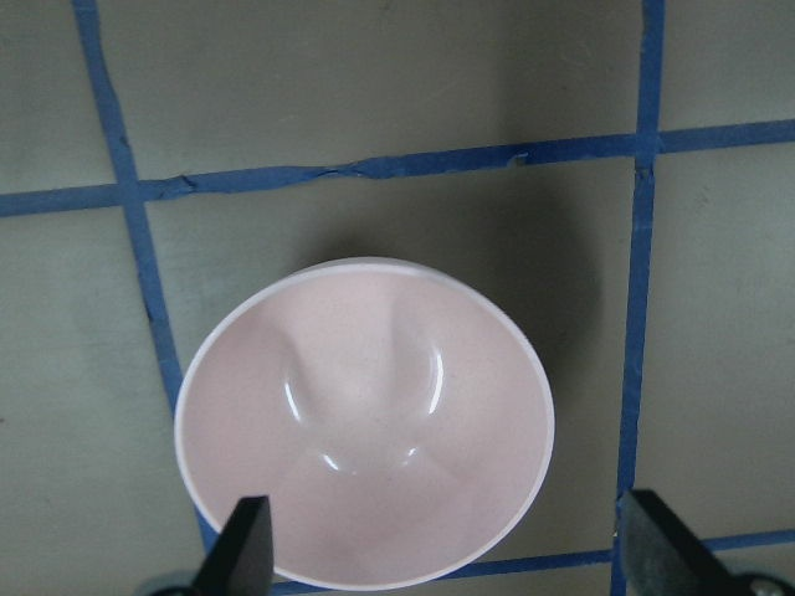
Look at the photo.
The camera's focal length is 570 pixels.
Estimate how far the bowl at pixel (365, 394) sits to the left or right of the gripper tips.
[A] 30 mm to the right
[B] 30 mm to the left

[B] 30 mm to the left

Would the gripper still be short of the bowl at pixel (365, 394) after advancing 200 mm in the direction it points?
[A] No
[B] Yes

[A] No

